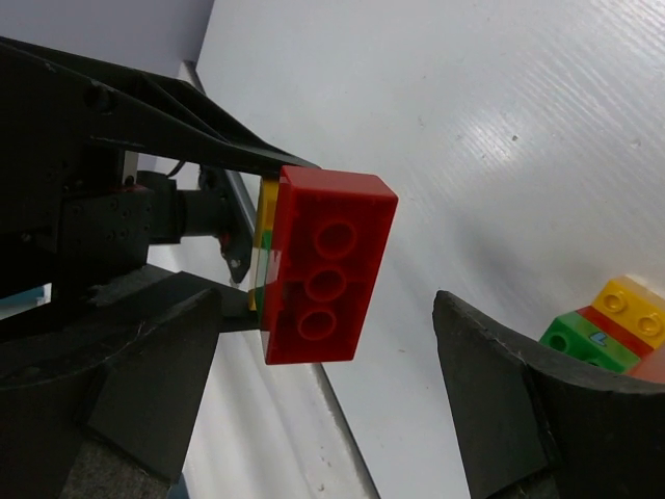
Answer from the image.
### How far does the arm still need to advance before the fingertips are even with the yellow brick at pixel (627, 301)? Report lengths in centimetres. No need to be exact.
Still 2 cm.

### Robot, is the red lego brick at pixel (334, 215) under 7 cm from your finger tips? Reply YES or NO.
YES

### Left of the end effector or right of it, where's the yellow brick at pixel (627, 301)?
Going by the photo, right.

